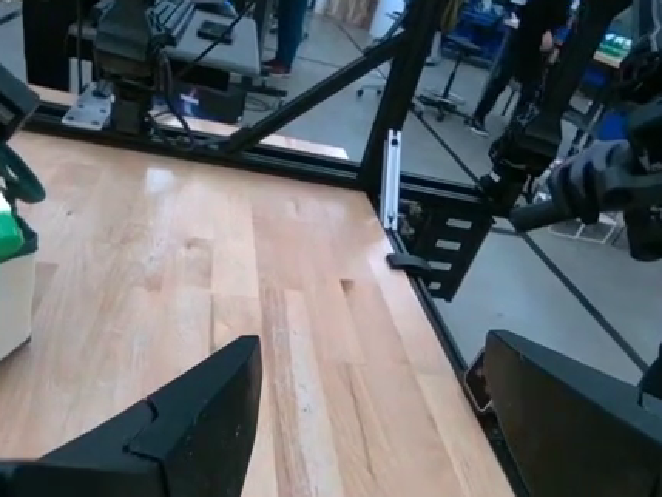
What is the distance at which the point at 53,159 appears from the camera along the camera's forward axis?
60.1cm

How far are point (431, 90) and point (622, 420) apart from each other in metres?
5.202

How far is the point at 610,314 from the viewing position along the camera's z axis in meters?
2.564

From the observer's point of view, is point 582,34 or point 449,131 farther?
point 449,131

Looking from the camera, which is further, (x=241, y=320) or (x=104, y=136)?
(x=104, y=136)

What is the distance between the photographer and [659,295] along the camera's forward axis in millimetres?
2926

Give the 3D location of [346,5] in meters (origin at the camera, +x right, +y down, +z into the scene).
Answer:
(0.159, -2.563, 5.328)

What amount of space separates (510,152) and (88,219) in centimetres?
61.1

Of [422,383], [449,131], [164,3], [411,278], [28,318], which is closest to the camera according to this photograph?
[28,318]

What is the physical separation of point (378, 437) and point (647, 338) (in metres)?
2.585

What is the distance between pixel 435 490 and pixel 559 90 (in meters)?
0.594

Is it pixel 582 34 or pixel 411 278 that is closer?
pixel 411 278

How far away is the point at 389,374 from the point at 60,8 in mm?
877

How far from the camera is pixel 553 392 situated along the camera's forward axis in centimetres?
7.9

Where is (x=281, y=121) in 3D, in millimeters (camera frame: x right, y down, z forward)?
(-70, -178, 706)

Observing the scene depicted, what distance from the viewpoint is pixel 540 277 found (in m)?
2.706

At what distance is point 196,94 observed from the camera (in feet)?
3.411

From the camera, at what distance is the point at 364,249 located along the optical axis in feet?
2.057

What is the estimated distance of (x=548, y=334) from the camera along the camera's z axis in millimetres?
2237

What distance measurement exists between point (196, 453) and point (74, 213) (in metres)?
0.522

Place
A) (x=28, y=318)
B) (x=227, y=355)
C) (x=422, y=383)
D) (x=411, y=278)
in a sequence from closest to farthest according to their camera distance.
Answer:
1. (x=227, y=355)
2. (x=28, y=318)
3. (x=422, y=383)
4. (x=411, y=278)

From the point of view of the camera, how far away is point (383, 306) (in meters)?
0.531

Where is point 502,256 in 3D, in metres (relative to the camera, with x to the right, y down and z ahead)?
(0.947, 0.048, 2.779)
